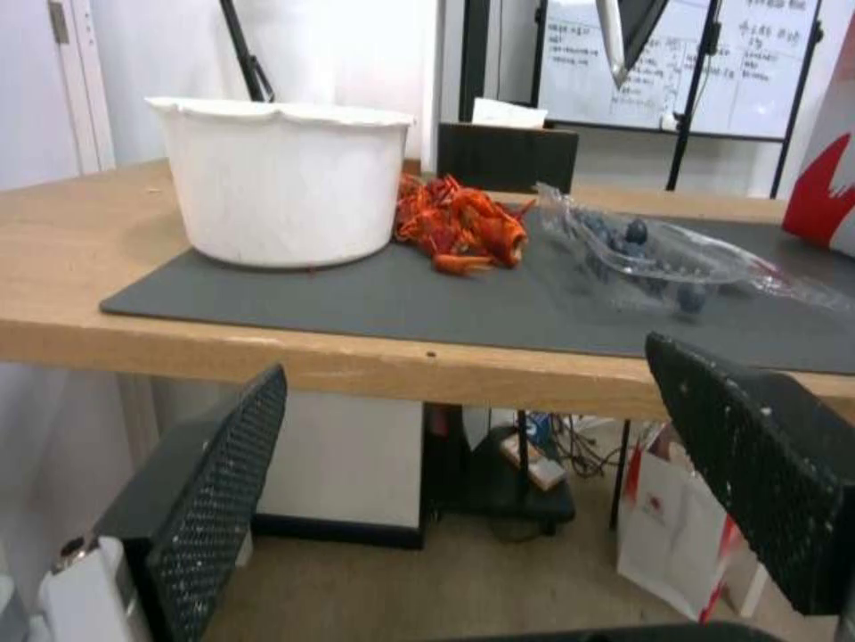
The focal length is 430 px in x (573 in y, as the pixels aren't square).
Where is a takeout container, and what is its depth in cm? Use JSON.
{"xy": [286, 185], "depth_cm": 31.4}
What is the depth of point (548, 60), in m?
2.317
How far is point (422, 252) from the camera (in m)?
0.404
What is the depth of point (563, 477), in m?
1.277
